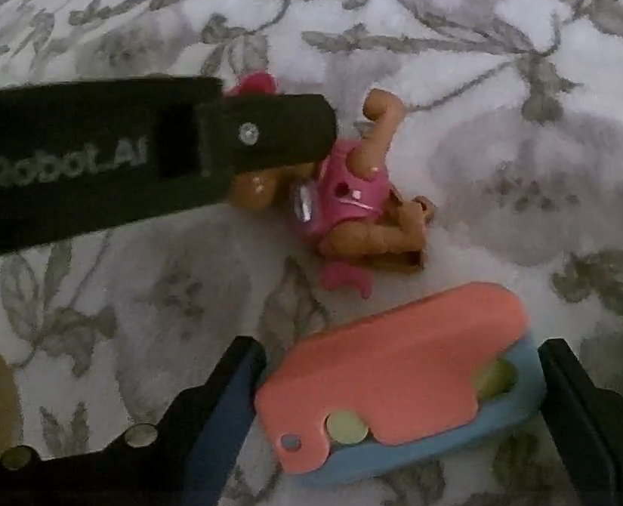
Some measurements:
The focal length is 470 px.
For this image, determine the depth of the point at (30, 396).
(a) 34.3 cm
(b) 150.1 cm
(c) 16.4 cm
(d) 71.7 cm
c
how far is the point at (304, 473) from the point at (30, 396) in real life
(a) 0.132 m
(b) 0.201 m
a
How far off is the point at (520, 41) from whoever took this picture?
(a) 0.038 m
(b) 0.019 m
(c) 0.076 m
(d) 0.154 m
d
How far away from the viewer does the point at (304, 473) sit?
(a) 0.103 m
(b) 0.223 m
a
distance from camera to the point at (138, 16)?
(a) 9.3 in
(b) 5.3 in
a
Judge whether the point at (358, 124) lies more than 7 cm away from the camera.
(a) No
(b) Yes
b
